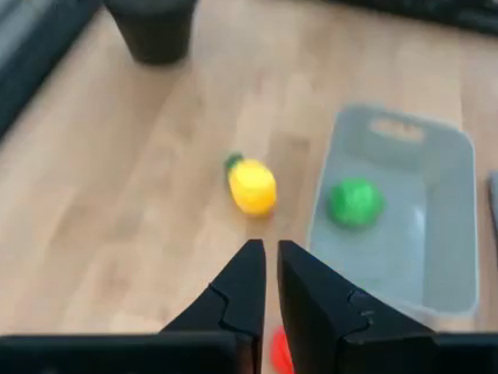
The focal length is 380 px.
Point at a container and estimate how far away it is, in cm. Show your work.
Pixel: (407, 258)
Opposite edges: (316, 195), (477, 234)
Size in the image = √((477 − 316)² + (234 − 195)²) = 166 px
True size ≈ 15.8 cm
Distance = focal length × true size / size in the image = 380 × 15.8 / 166 = 36.2 cm
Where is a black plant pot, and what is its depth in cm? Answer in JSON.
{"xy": [149, 6], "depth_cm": 41.7}
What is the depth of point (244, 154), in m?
0.44
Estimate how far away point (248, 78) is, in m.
0.51
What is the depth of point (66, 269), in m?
0.36
